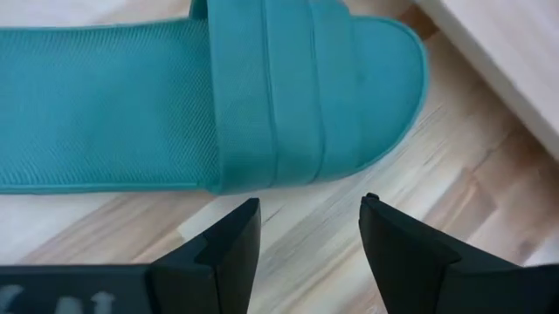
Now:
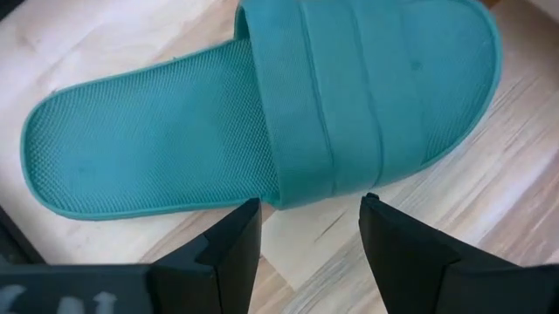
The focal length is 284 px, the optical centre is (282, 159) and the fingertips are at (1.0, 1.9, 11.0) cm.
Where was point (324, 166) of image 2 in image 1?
[268, 157]
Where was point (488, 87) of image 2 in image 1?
[415, 107]
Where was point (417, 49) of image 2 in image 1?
[362, 64]
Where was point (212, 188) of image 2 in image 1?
[144, 169]
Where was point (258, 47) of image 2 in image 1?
[216, 30]
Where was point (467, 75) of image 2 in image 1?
[400, 93]
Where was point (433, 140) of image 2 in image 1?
[368, 146]
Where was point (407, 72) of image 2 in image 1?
[351, 82]
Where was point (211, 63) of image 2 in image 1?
[160, 38]
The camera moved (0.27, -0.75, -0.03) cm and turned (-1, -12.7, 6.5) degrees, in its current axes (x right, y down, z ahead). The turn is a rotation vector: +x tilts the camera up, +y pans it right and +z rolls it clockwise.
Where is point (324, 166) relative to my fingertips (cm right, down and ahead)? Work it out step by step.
Match in image 1: (268, 157)
Lens distortion: small
Corrected for the turn = (268, 157) rotated by (1, 12.7, -6.5) degrees = (331, 150)
Parallax in y = 150 - 166 = -16 px
Pixels from centre = 150 - 159 = -9 px
Depth = (focal length · move down - pixels from centre · move ahead) / parallax = (284 · (-0.75) - (-9) · (-0.03)) / (-16) = (-213 - 0.27) / (-16) = -213.27 / (-16) = 13.3 cm
Right of the camera = (x - centre x) · depth / focal length = (324 - 282) · 13.3 / 284 = 2.0 cm
Down from the camera = (y - centre y) · depth / focal length = (166 - 159) · 13.3 / 284 = 0.3 cm
Offset = (right, down, depth) - fingertips = (2.0, 0.3, 13.3) - (1.0, 1.9, 11.0) = (1.0, -1.6, 2.3) cm
Between the fingers? no
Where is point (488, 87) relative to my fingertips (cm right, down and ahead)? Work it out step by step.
Match in image 1: (415, 107)
Lens distortion: small
Corrected for the turn = (415, 107) rotated by (1, 12.7, -6.5) degrees = (494, 73)
Parallax in y = 73 - 87 = -14 px
Pixels from centre = 73 - 159 = -86 px
Depth = (focal length · move down - pixels from centre · move ahead) / parallax = (284 · (-0.75) - (-86) · (-0.03)) / (-14) = (-213 - 2.58) / (-14) = -215.58 / (-14) = 15.4 cm
Right of the camera ≈ 11.3 cm
Down from the camera ≈ -4.0 cm
Offset = (right, down, depth) - fingertips = (11.3, -4.0, 15.4) - (1.0, 1.9, 11.0) = (10.3, -5.9, 4.4) cm
Between the fingers? no
